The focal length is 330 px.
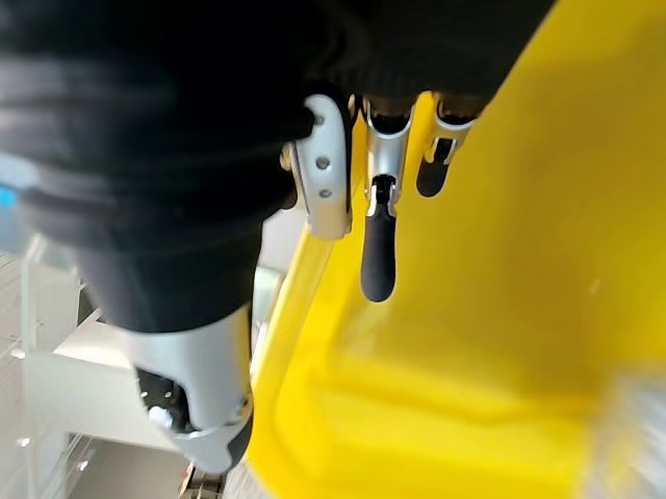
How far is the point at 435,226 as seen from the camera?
0.17 meters

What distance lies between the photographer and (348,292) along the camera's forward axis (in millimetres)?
184

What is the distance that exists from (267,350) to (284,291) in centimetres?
4.0

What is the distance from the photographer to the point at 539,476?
0.673 feet

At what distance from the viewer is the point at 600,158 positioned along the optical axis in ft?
0.53

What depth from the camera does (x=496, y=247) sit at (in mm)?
180

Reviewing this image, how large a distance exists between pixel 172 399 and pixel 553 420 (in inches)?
9.59

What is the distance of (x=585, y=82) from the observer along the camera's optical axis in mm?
150

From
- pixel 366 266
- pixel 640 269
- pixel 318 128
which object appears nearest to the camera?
pixel 318 128

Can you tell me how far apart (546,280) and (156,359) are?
0.673 ft

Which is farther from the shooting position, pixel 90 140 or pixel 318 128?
pixel 318 128

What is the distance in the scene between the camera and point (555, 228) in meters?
0.18

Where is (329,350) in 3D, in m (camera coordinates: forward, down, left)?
(0.203, 0.054, -0.007)

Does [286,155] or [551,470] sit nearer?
[286,155]

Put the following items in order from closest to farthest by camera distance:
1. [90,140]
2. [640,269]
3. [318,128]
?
1. [90,140]
2. [318,128]
3. [640,269]

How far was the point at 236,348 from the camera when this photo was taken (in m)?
0.08

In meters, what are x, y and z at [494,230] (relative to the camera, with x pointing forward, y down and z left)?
(0.176, -0.019, -0.095)

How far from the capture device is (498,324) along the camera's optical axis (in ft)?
0.69

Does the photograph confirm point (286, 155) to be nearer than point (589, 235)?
Yes

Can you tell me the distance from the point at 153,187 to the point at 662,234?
0.23m

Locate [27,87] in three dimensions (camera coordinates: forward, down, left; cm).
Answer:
(4.2, -2.3, 3.8)

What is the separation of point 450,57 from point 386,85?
0.044 feet

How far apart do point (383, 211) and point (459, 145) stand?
37mm
